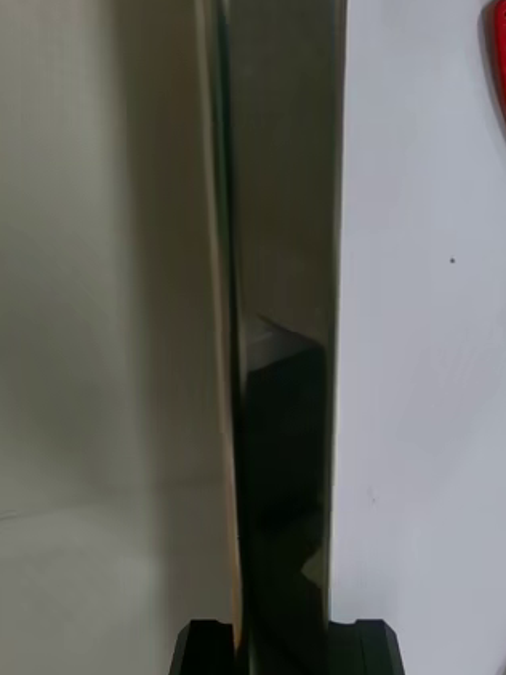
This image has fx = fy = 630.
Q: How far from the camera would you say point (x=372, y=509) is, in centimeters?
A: 12.8 cm
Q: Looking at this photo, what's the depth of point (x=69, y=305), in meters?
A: 0.093 m
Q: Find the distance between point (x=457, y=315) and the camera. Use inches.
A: 4.5 in
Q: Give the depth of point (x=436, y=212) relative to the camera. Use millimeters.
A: 104 mm
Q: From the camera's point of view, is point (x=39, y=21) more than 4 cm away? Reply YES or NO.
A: YES
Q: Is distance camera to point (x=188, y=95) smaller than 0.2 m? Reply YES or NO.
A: YES
